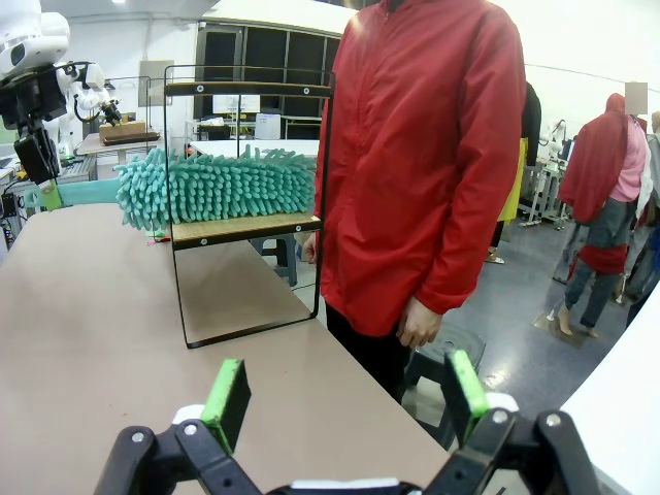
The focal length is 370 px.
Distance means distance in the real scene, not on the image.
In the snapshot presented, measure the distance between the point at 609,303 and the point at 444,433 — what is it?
7.287 feet

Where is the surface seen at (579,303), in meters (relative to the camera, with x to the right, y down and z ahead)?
(1.883, 0.337, 2.360)

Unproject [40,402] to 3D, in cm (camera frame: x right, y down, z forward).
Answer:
(-36.2, 17.9, 33.6)

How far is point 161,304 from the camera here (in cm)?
56.9

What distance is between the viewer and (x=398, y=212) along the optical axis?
0.584 m

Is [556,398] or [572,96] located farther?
[572,96]

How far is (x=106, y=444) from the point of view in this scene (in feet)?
1.028

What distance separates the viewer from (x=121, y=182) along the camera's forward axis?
42.3 cm

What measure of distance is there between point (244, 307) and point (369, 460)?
0.331m

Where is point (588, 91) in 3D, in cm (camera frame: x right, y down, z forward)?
(387.2, -252.5, 420.0)

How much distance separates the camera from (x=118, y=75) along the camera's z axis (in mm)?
4867

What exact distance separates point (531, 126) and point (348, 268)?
2.537 meters

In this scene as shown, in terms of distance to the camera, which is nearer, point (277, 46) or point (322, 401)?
point (322, 401)

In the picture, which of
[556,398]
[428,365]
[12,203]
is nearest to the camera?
[428,365]

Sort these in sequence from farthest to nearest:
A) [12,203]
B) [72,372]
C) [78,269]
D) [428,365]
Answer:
[12,203]
[428,365]
[78,269]
[72,372]

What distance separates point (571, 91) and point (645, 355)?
5680 millimetres

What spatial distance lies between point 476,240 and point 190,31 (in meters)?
6.536

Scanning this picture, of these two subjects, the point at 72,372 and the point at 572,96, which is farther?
the point at 572,96

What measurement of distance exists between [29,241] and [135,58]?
19.144 ft

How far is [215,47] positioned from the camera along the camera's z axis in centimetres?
562.6

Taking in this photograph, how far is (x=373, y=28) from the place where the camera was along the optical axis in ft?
1.940

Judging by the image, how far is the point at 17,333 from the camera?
0.434m

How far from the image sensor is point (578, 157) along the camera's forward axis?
178.5 cm
